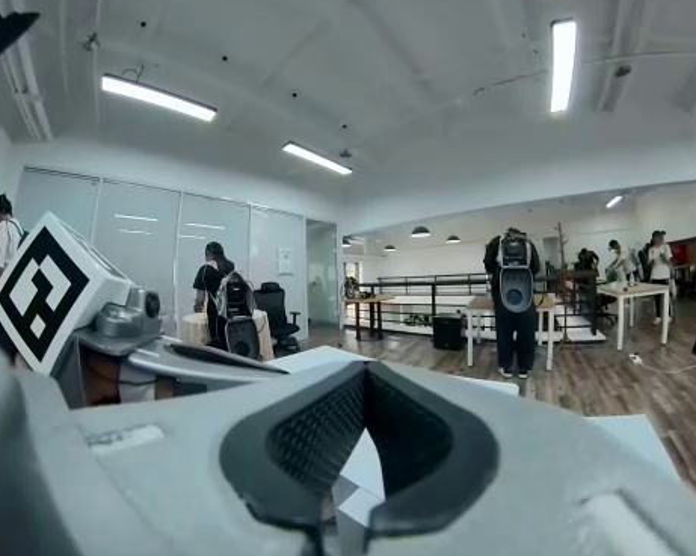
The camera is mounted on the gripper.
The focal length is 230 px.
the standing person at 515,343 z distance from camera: 193 centimeters
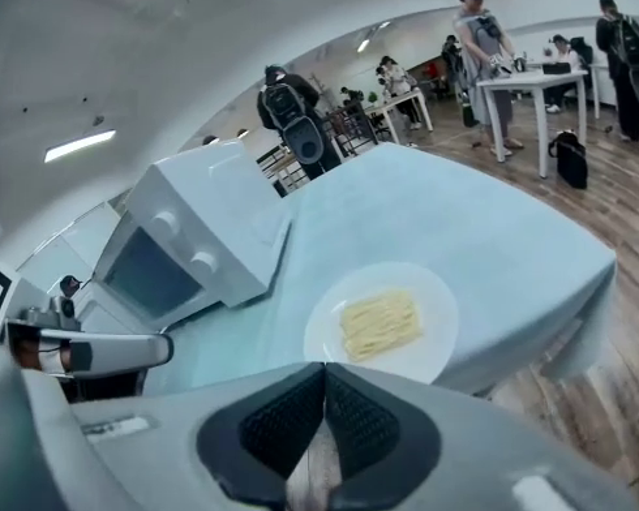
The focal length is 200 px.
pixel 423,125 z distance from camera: 311 centimeters
